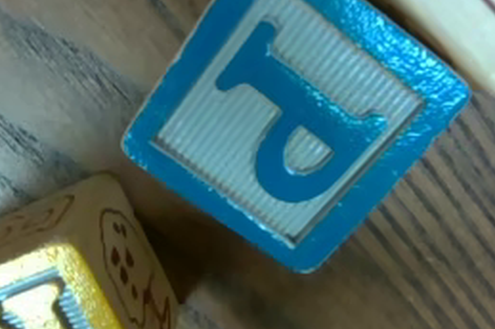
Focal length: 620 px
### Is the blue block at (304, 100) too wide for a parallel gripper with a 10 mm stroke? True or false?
True.

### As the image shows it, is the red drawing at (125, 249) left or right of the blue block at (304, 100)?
Left.

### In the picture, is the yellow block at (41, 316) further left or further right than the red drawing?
Left.

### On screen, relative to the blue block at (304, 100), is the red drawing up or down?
Down.

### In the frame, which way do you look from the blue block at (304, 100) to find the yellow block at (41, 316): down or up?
Down.

